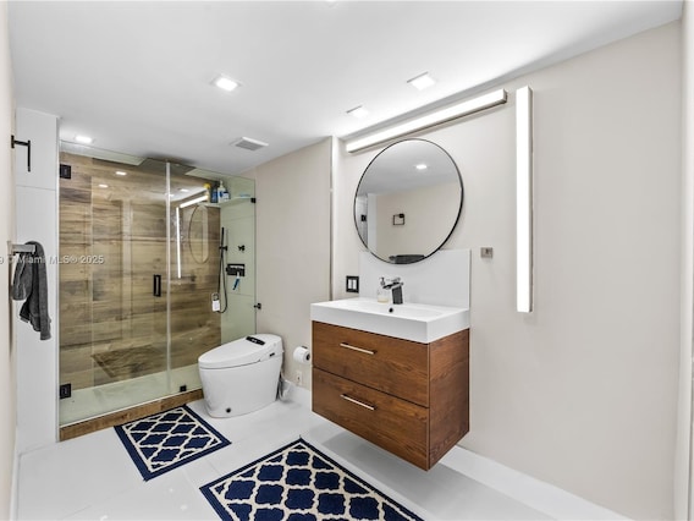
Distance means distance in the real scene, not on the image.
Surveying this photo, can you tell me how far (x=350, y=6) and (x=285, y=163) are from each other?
1.82m

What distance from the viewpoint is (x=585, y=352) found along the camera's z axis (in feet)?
5.23

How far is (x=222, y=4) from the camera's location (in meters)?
1.24

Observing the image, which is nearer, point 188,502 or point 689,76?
point 689,76

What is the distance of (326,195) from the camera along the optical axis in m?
2.65

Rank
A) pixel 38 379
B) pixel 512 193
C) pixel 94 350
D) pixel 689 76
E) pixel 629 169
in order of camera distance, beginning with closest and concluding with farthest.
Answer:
pixel 689 76
pixel 629 169
pixel 512 193
pixel 38 379
pixel 94 350

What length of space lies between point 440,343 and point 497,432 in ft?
2.07

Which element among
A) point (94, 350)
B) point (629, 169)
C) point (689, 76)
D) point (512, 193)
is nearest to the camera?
point (689, 76)

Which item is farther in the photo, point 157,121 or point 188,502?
point 157,121

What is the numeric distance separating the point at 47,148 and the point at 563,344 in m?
3.18

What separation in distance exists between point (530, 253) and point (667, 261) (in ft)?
1.59

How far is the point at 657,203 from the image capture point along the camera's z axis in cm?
142

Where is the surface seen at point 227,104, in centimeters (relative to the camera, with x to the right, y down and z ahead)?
(-71, -92, 201)

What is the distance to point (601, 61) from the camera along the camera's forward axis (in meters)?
1.55

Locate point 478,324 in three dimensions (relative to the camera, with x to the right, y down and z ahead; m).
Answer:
(0.73, 0.36, 1.94)

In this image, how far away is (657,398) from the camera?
1439 mm

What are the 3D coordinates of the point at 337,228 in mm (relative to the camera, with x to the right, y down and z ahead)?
(-72, -249, 2626)

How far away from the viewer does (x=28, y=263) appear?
137 cm

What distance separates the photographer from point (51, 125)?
213 centimetres

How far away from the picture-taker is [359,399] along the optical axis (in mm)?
1923

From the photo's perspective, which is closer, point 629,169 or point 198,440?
point 629,169

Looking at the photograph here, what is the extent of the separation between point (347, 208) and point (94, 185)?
6.26 feet

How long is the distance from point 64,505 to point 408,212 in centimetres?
244
